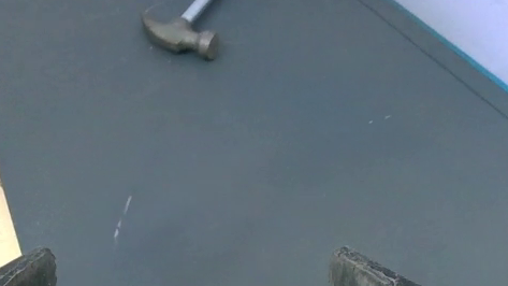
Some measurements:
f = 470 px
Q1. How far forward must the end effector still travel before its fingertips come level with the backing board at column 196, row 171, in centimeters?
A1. 9.3

